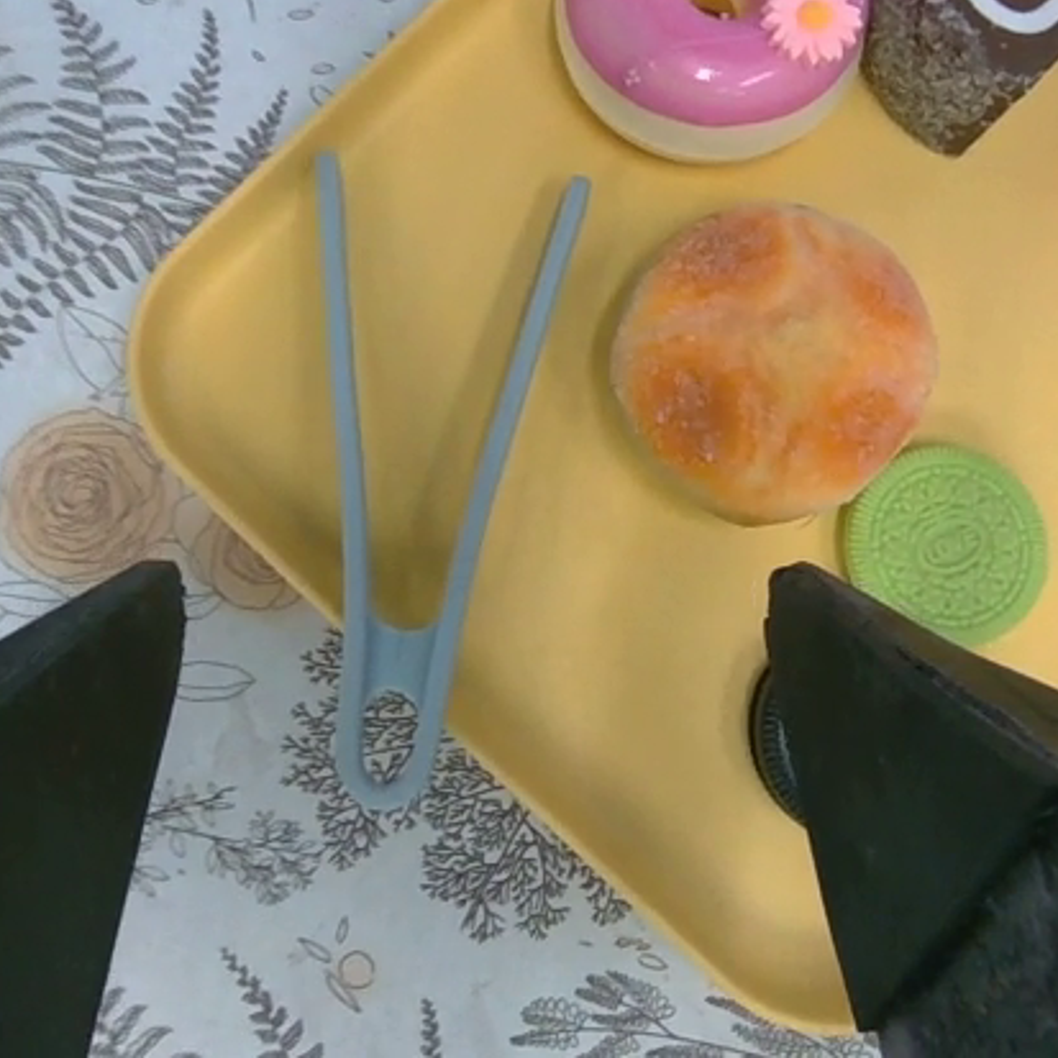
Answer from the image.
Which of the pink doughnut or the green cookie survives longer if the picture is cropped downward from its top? the green cookie
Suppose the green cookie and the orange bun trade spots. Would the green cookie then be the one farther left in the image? yes
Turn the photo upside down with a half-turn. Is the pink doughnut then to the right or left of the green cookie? right
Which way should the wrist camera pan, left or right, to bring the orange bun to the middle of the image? right
